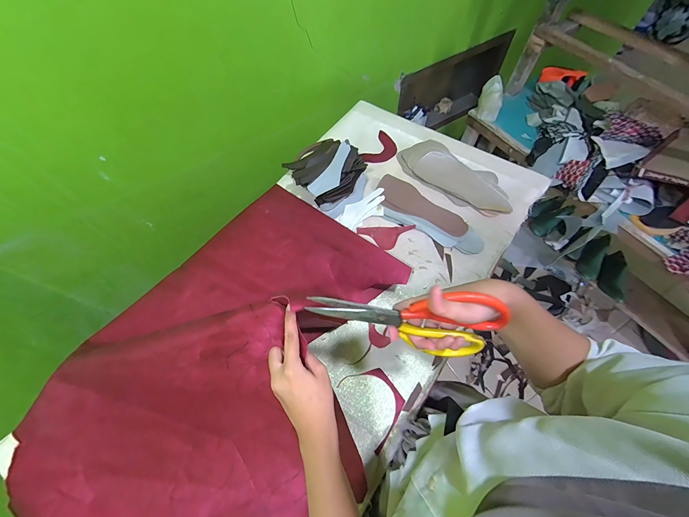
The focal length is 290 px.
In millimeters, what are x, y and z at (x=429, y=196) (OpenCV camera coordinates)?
(222, -163, 761)

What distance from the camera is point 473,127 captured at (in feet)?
3.642

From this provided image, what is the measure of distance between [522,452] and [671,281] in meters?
0.916

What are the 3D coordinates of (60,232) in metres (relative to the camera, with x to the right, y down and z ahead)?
(-0.947, -0.086, 0.972)

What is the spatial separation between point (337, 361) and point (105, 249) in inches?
41.60

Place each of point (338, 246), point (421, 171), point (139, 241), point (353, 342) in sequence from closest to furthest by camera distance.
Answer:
point (353, 342)
point (338, 246)
point (421, 171)
point (139, 241)

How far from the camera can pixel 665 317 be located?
1.057m

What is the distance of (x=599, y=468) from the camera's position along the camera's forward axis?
0.202 metres

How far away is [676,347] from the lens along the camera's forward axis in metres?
1.014

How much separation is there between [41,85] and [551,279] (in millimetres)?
1947

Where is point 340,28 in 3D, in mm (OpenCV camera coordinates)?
(-13, -754, 955)

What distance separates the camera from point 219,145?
3.280 feet

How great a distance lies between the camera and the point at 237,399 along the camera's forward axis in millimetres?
474

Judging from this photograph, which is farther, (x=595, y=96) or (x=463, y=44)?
(x=463, y=44)

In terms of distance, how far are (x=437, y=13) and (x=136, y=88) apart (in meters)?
1.009

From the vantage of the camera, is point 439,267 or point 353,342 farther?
point 439,267

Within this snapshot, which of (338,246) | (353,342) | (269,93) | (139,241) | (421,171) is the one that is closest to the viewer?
(353,342)

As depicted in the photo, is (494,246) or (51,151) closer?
(494,246)

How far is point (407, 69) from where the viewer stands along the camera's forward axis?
3.860 feet

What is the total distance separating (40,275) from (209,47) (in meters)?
0.984

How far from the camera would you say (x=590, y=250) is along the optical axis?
48.52 inches

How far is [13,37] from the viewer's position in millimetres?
598

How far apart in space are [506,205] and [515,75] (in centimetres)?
62.2
